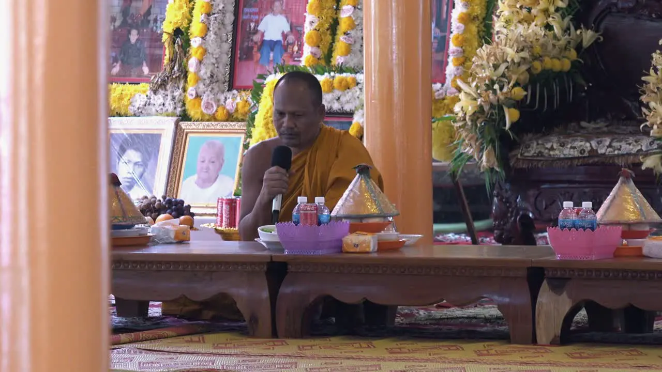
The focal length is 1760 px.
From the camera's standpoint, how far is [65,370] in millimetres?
1653

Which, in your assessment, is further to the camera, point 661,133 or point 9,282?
point 661,133

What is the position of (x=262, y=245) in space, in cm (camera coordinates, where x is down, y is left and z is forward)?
(22, 24, 635)

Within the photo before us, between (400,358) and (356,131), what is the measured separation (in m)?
7.41

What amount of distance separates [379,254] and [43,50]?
405 cm

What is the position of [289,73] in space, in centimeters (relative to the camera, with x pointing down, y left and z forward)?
(-49, 18, 768)

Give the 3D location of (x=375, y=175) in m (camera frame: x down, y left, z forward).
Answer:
(-0.04, -0.18, 7.35)

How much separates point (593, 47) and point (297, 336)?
5384 millimetres

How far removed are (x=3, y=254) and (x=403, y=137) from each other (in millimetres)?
7260

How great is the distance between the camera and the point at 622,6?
10513 mm

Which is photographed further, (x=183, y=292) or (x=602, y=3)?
(x=602, y=3)

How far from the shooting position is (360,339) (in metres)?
5.82

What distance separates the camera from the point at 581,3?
1071 cm

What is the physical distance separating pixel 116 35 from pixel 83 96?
49.8 feet

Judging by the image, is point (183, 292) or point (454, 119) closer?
point (183, 292)

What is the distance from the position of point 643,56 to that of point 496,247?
4.79 metres

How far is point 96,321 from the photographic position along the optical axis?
174 centimetres

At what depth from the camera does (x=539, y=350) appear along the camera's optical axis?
5.14 m

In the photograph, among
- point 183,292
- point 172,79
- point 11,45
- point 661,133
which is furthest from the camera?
point 172,79

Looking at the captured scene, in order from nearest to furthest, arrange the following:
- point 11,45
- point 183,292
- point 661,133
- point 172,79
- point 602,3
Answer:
point 11,45 → point 183,292 → point 661,133 → point 602,3 → point 172,79

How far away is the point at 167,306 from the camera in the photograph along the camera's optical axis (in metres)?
7.06

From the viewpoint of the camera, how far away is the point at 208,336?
5883 mm

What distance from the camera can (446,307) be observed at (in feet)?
25.9
